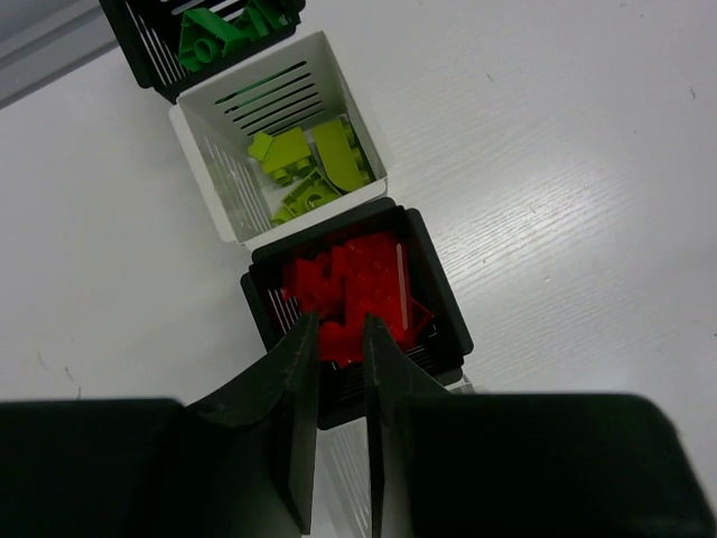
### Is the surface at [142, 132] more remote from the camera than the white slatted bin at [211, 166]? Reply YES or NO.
YES

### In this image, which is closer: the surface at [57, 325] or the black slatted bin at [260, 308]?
black slatted bin at [260, 308]

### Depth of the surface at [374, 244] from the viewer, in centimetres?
24

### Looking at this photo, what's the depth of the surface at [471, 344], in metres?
0.19

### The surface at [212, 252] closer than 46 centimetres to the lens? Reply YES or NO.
YES

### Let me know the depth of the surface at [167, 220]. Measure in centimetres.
31

